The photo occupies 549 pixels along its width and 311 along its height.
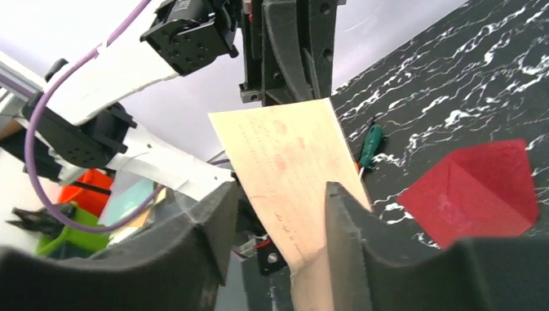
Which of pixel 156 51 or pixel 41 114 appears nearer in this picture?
pixel 156 51

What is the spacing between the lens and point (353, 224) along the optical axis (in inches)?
3.73

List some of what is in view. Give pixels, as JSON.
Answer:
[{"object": "letter", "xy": [294, 159]}]

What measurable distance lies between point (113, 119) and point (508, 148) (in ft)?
1.850

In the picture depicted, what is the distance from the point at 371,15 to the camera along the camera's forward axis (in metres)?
0.768

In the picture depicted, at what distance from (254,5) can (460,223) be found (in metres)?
0.430

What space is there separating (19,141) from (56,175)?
0.217 meters

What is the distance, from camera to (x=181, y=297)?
0.081 m

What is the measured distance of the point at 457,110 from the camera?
1.964 feet

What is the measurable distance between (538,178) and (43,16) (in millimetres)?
883

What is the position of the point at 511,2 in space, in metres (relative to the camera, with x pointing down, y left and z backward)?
(-0.301, -0.466, -0.651)

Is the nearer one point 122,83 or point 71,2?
point 122,83

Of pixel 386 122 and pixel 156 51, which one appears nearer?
pixel 156 51

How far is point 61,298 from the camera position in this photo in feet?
0.149

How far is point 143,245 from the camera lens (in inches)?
3.26

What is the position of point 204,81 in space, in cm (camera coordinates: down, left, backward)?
(-17.2, 16.1, -82.5)

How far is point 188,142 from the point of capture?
0.942 m

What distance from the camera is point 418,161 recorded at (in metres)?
0.595
